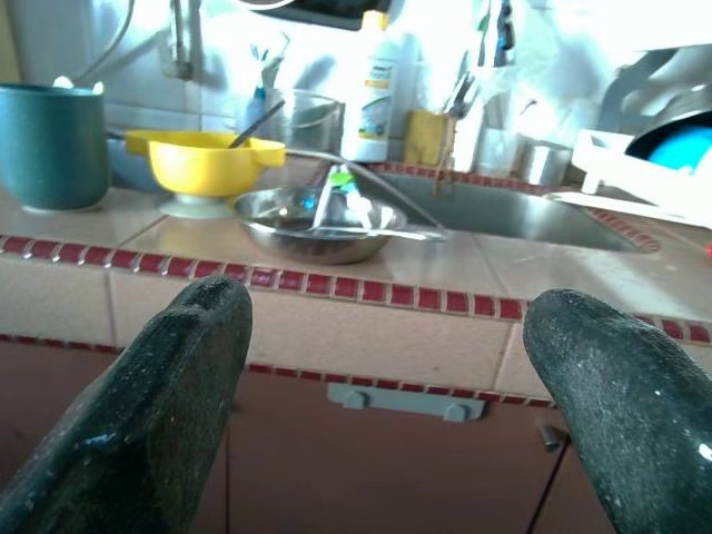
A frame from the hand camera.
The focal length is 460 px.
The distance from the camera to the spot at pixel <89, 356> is 0.413 m.
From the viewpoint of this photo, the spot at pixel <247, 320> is 0.098 m away.
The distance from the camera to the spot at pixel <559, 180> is 0.770 m.
